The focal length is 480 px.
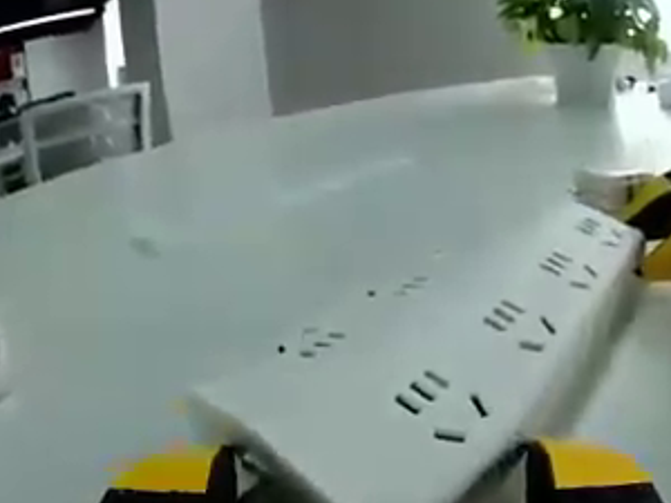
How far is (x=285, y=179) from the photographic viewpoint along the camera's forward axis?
477 millimetres

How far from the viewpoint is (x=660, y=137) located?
1.664ft

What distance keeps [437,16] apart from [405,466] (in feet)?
9.192

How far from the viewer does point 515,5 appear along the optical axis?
0.864 meters

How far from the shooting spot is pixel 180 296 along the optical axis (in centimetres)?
25.8

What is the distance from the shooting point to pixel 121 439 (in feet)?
0.499

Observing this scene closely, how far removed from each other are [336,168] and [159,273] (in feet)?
0.834

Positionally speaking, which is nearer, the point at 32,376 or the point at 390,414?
the point at 390,414

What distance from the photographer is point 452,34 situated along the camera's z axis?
95.74 inches

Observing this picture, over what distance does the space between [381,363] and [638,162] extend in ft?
1.402

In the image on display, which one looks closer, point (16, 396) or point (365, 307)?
point (365, 307)

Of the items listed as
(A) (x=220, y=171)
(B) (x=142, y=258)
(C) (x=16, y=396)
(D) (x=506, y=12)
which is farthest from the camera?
(D) (x=506, y=12)

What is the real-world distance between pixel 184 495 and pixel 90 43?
19.400 feet

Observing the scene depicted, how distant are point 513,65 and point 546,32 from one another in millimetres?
1586

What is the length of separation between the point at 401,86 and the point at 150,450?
294.8 centimetres

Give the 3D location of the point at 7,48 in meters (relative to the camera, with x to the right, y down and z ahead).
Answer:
(-3.771, -2.221, 4.057)

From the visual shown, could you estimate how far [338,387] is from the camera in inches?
4.56

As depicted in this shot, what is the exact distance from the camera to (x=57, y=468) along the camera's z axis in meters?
0.137

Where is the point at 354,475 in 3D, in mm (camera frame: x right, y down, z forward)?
(3, 49, 95)

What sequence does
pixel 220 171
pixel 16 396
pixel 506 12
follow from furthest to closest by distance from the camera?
1. pixel 506 12
2. pixel 220 171
3. pixel 16 396

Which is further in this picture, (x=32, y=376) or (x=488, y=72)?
(x=488, y=72)

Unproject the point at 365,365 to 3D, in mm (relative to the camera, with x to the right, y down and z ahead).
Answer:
(8, 30, 123)

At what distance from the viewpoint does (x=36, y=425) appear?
0.518 ft
